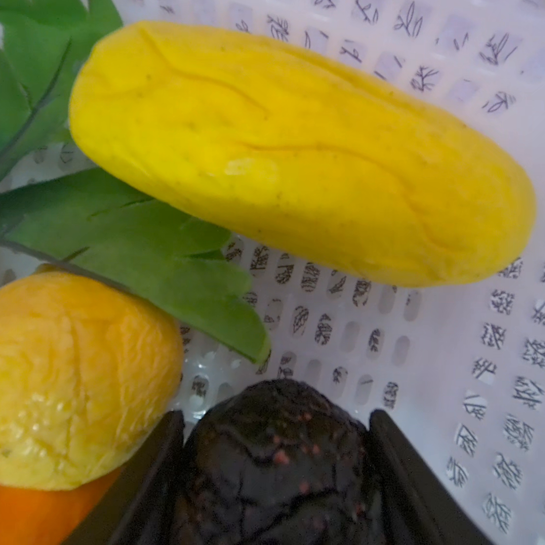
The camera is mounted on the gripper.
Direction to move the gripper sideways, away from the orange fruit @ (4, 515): right.
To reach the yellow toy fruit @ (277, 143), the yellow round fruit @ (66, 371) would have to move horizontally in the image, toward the right.
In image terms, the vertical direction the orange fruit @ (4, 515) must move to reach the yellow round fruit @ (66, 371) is up.
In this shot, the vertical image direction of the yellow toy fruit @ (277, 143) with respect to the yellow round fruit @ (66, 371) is up.
